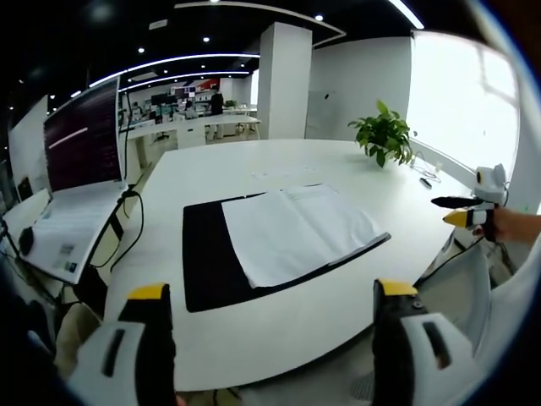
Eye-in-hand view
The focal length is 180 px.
### Estimate how far the folder at 203,254 lies from the surface at 159,238 in the physical scene.
0.13 m.

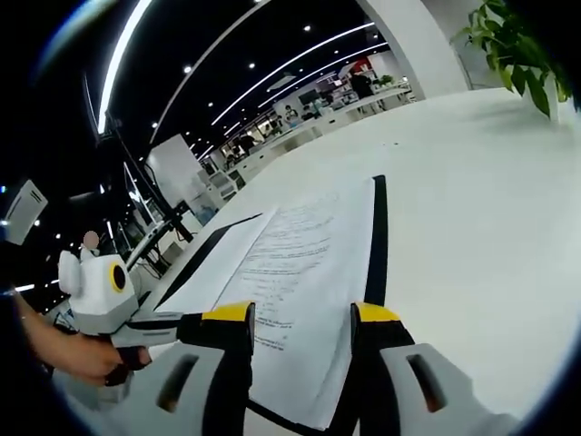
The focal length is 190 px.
### Estimate how far the surface at 346,258 lies from the printed page at 309,245 in the physical scene.
0.06 m.

